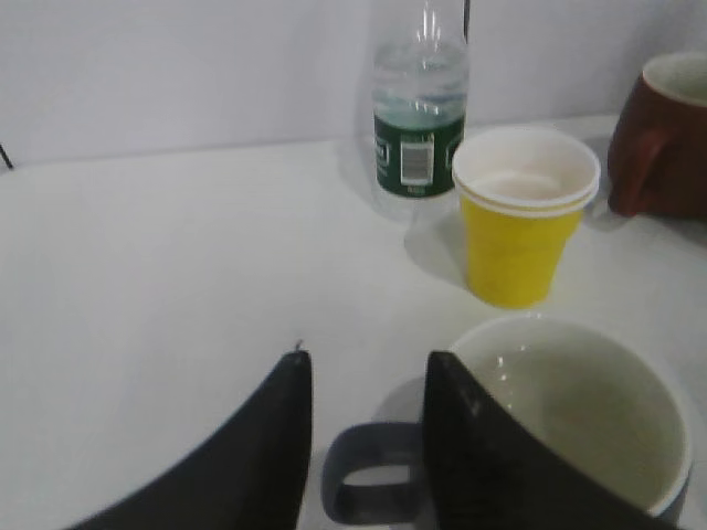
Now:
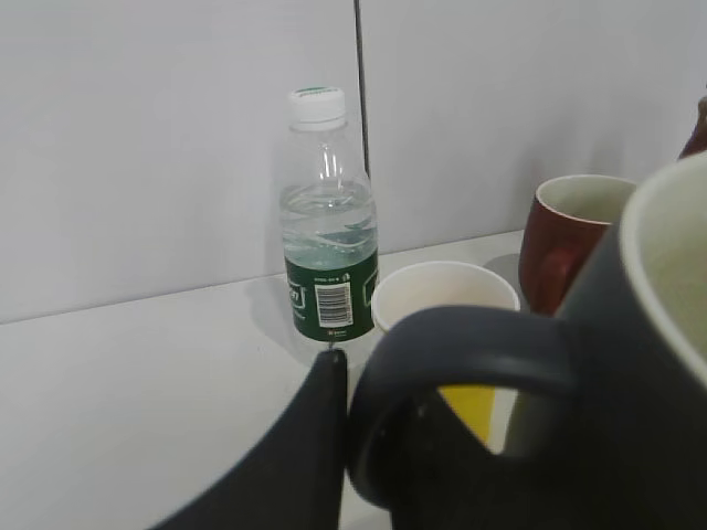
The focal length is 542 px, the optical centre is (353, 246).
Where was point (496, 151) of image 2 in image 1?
[609, 21]
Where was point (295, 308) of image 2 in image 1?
[380, 165]
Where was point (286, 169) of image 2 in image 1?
[384, 28]
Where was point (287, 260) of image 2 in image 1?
[376, 117]
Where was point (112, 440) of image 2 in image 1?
[218, 259]
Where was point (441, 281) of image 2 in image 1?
[523, 148]
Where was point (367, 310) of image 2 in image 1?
[447, 172]
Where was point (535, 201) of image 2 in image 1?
[639, 78]
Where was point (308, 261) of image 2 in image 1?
[396, 119]
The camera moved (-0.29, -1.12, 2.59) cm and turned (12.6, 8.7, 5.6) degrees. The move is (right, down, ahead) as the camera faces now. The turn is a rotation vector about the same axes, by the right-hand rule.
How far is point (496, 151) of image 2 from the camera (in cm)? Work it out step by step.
In image 1: (609, 21)
Lens distortion: small
Corrected for the turn = (609, 21) rotated by (-12.6, -8.7, -5.6) degrees = (487, 142)
Disparity in x = 487 - 496 = -9 px, too small to triangulate
Depth: about 46.3 cm
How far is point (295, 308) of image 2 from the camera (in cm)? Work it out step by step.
In image 1: (380, 165)
Lens distortion: small
Corrected for the turn = (380, 165) rotated by (-12.6, -8.7, -5.6) degrees = (295, 287)
Disparity in y = 287 - 308 = -21 px
Pixels from centre = 287 - 246 = 41 px
Depth = (focal length * move down - pixels from centre * move ahead) / disparity = (542 * (-1.12) - 41 * 2.59) / (-21) = (-607.04 - 106.19) / (-21) = -713.23 / (-21) = 34.0 cm
